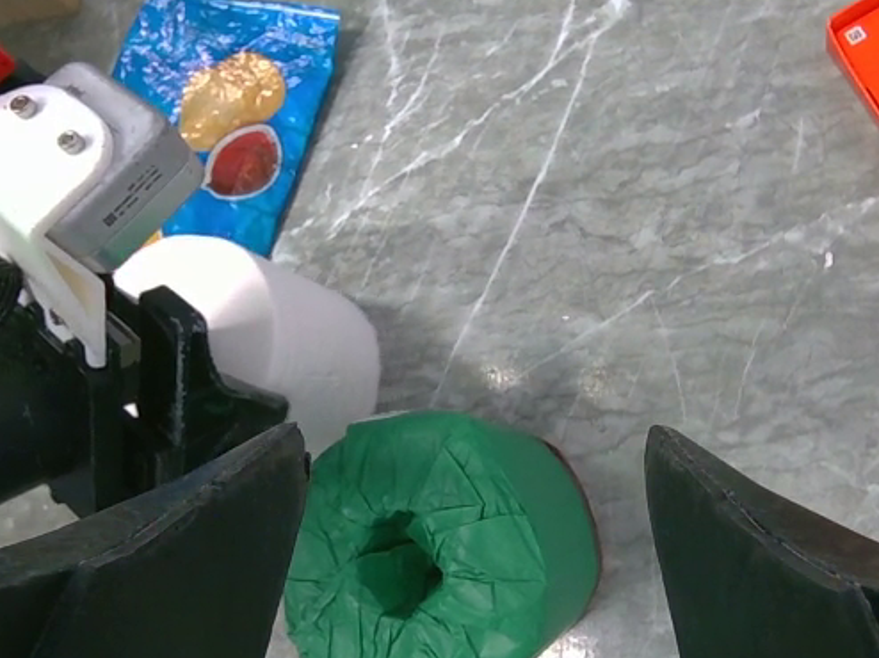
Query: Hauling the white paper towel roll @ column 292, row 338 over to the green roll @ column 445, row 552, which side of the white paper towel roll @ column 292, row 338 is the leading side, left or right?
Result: right
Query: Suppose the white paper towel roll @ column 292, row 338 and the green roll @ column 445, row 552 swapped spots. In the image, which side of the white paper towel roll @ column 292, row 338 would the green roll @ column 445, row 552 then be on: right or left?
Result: left
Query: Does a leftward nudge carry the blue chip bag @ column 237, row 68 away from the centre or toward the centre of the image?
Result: away from the centre
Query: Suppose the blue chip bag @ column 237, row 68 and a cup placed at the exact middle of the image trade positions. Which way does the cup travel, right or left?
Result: left
